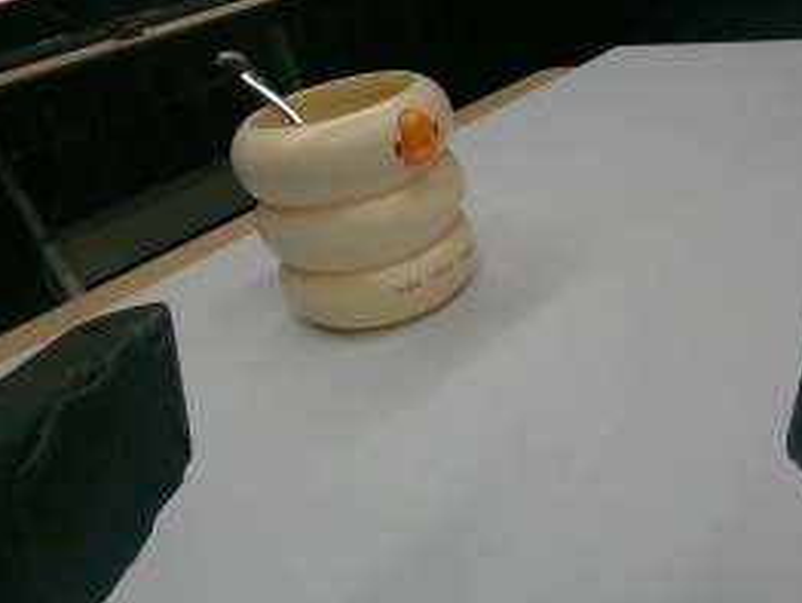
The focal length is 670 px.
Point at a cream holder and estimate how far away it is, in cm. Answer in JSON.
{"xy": [353, 176], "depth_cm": 27.0}
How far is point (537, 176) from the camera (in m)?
0.443
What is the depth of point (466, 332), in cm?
30.2
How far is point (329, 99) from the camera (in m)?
0.330
